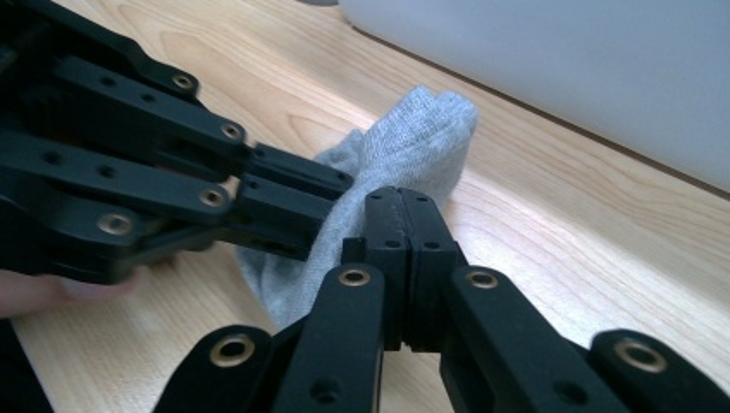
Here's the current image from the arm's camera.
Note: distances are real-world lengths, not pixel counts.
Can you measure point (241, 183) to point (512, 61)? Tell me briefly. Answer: roughly 5.0 inches
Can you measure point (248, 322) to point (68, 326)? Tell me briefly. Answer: roughly 2.8 inches
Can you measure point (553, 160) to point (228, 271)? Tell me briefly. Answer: roughly 5.5 inches
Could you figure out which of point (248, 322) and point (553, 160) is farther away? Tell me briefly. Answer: Farther: point (553, 160)
